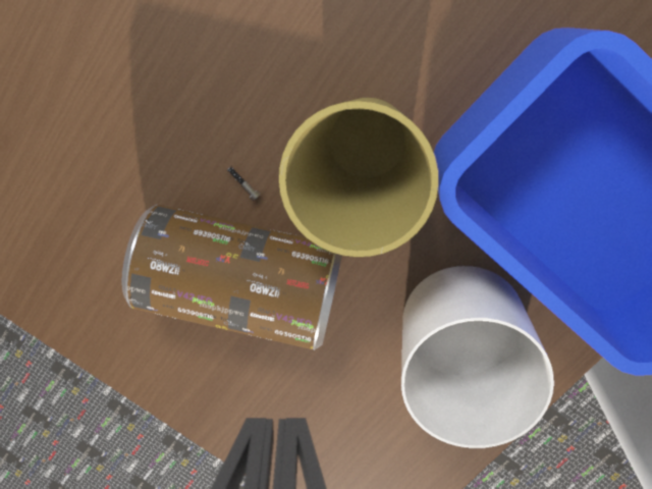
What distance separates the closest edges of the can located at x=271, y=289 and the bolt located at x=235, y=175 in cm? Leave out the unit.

1.6

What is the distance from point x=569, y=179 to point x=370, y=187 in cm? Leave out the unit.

11.9

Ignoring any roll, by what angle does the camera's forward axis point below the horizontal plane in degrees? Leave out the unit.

70

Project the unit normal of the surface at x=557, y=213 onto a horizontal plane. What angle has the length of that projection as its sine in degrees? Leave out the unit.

0

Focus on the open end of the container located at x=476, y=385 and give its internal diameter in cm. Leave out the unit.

7.9

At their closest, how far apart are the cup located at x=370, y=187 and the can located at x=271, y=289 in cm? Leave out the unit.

3.2

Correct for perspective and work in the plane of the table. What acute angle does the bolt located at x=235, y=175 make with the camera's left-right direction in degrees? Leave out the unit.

47

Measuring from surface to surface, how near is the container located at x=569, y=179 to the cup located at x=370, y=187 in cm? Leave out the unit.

0.8

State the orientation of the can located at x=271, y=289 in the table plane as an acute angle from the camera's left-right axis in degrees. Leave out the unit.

11

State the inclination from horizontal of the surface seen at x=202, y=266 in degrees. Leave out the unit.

27

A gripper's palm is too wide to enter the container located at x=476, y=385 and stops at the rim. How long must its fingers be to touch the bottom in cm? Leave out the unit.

7.5

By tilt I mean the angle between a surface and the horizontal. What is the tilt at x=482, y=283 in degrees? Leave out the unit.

89

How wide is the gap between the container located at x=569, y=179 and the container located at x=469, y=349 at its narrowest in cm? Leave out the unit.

1.6

